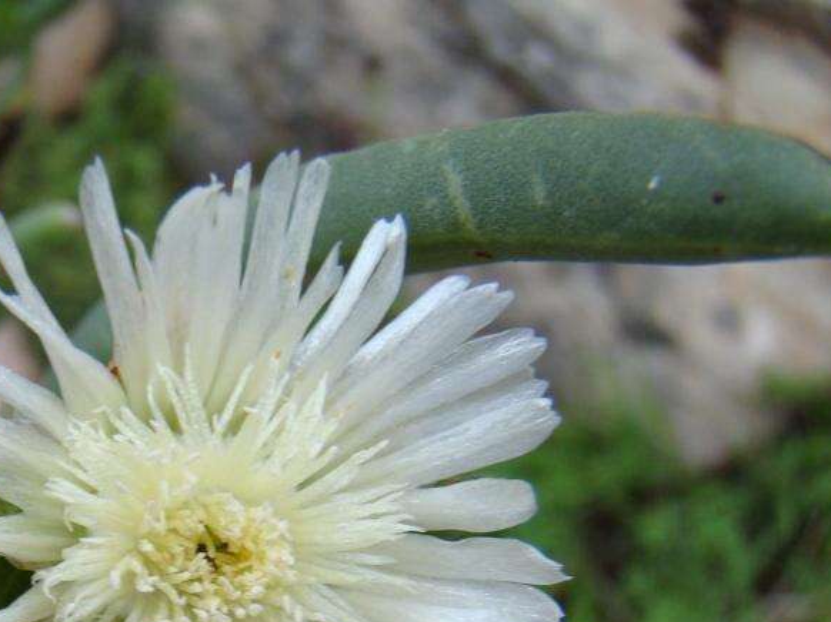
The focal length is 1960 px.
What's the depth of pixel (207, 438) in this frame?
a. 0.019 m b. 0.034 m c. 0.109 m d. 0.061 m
c. 0.109 m

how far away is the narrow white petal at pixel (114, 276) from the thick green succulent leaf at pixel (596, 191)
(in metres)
0.026 m

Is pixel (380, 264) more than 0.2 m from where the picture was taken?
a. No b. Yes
a. No

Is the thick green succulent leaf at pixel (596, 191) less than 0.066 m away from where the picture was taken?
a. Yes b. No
b. No

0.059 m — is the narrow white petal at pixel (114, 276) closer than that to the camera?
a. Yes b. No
b. No

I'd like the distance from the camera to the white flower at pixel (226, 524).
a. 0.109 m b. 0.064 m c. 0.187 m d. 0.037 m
a. 0.109 m

